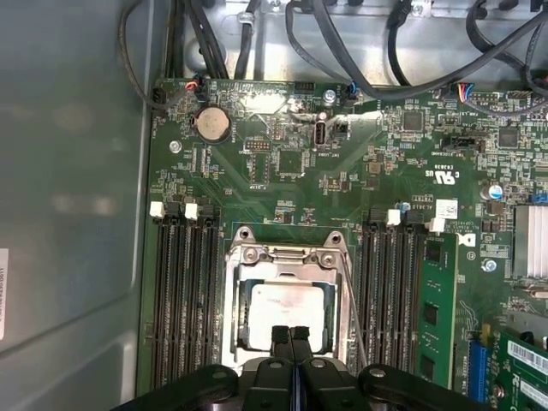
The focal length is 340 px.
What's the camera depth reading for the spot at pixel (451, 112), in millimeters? 207
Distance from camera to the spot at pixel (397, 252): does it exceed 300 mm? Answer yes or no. No
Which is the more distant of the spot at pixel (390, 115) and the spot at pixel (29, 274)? spot at pixel (390, 115)
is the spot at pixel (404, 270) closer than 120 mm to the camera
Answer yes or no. No
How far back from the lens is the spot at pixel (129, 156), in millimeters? 193
